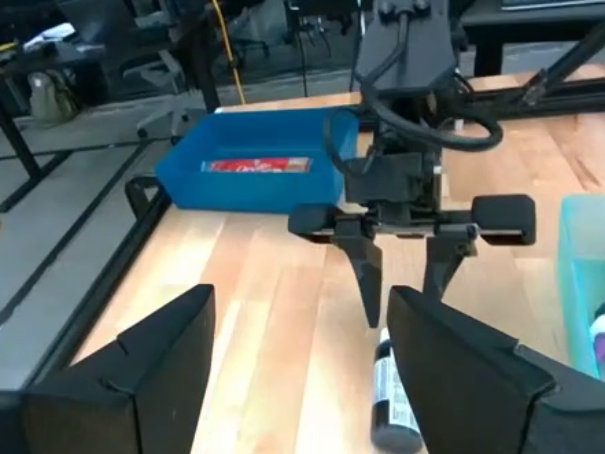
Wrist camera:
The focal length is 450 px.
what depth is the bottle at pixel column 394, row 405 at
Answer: approximately 32.0 cm
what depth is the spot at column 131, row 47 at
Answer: approximately 190.9 cm
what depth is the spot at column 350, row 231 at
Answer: approximately 37.2 cm
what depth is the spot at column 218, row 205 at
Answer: approximately 60.1 cm
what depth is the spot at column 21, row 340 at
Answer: approximately 158.3 cm
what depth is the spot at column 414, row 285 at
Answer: approximately 45.0 cm
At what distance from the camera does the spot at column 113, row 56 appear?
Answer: approximately 192.4 cm
